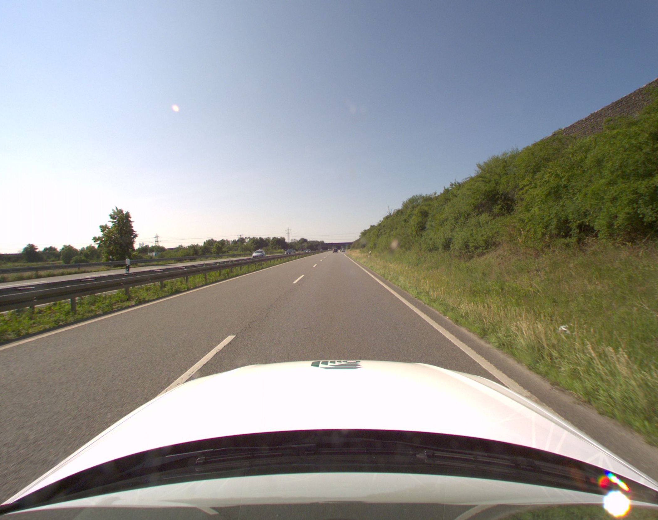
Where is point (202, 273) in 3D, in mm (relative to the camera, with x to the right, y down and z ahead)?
(-6132, 602, 14718)

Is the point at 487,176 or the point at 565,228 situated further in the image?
the point at 487,176

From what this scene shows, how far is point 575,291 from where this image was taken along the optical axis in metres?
6.52

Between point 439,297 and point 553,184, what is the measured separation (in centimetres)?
567

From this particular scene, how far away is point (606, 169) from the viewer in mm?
7145

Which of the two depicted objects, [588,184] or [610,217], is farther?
[588,184]

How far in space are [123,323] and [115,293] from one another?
432 cm

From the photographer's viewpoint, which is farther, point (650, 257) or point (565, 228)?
point (565, 228)

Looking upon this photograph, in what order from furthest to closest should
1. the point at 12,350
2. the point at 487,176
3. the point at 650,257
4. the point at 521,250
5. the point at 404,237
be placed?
the point at 404,237 → the point at 487,176 → the point at 521,250 → the point at 650,257 → the point at 12,350

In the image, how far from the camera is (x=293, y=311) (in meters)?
7.34

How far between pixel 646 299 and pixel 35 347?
10888mm

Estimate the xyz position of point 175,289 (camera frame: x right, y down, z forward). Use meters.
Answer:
(-5.80, 1.10, 11.53)

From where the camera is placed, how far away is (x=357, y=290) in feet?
34.8

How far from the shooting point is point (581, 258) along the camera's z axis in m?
8.17

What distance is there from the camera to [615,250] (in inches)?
299

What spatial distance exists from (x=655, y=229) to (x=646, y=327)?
12.6 feet

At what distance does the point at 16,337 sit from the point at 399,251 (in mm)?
28734

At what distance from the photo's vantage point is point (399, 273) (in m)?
15.3

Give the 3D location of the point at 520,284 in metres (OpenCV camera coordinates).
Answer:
(5.90, 0.74, 9.30)

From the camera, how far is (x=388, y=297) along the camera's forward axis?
359 inches

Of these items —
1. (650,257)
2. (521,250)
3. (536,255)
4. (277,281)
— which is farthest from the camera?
(277,281)

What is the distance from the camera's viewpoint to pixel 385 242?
132 ft

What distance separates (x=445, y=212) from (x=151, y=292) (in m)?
17.9
